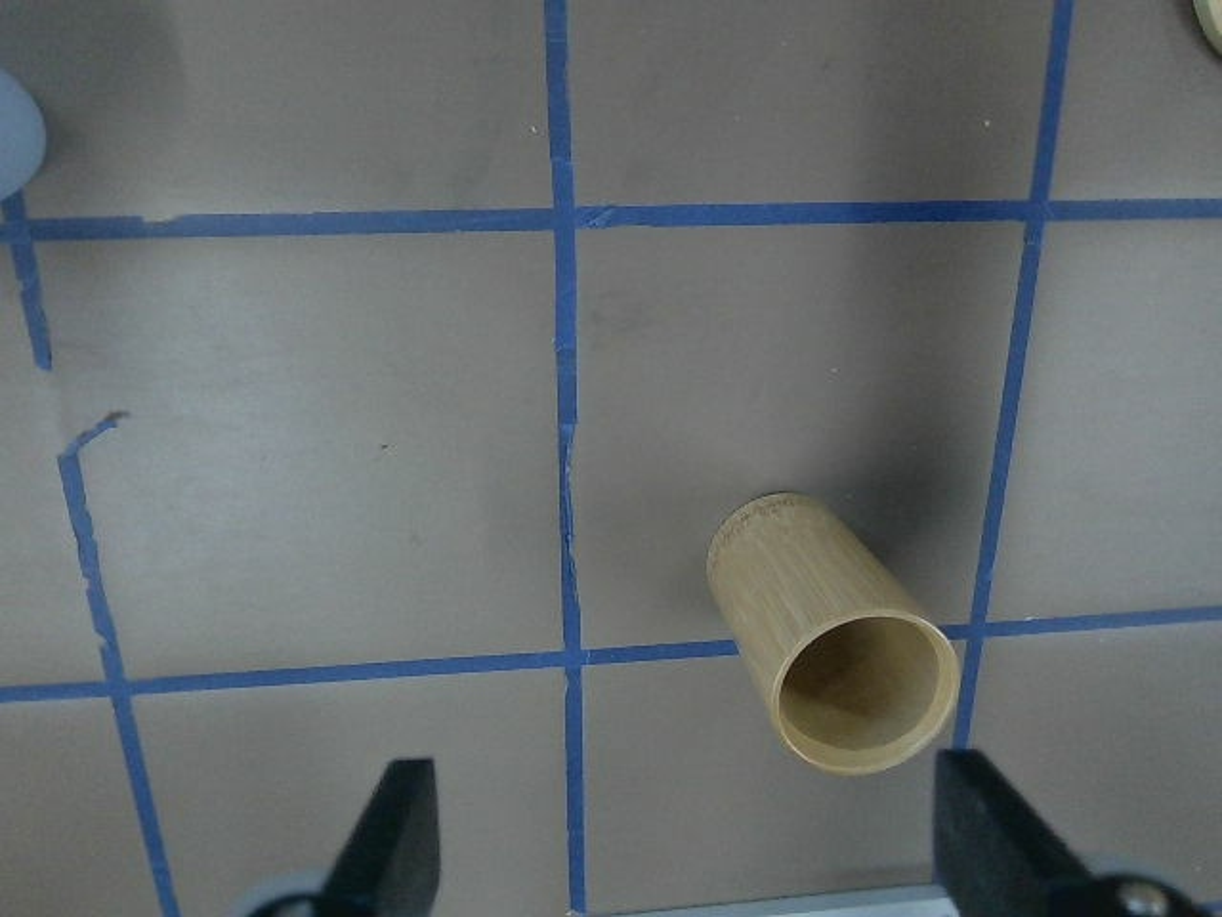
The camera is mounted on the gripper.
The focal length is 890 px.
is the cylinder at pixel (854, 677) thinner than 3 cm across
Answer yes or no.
No.
